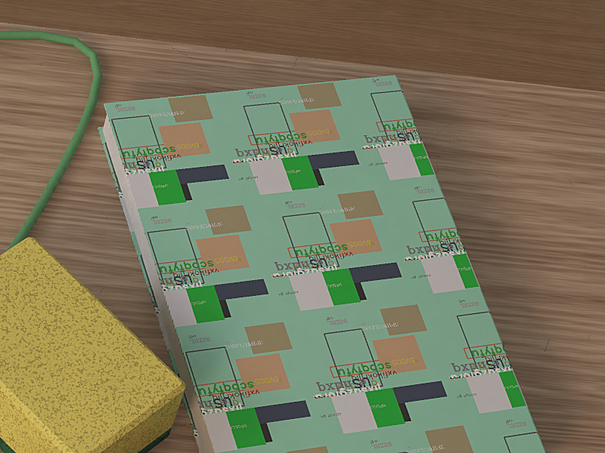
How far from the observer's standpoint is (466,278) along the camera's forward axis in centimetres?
105.3

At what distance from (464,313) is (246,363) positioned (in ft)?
0.32

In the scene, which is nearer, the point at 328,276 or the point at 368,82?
the point at 328,276

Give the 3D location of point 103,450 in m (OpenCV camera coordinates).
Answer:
(-0.074, 0.083, 0.944)

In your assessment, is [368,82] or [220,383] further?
[368,82]

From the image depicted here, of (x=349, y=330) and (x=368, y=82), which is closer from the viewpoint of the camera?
(x=349, y=330)

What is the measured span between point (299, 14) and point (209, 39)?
9.3 cm

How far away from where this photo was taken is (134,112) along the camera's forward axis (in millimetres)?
1066

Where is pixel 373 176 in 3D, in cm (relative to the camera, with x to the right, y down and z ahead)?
(3.0, -2.1, 107.4)

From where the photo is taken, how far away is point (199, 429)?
1.00 meters

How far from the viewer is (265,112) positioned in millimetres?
1082

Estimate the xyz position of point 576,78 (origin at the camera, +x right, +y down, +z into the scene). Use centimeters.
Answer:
(25.1, -13.6, 232.8)

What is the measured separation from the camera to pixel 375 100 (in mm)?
1099

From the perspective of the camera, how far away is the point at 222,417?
98.6cm

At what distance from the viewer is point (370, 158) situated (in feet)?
3.54

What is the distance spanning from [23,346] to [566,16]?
1.47 metres

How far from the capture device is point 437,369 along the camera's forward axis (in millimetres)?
1022

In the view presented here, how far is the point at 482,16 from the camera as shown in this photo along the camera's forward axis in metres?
2.35

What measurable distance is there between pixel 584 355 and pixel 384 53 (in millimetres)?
1247

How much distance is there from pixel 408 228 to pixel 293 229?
0.05m

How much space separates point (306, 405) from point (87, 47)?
7.95 inches
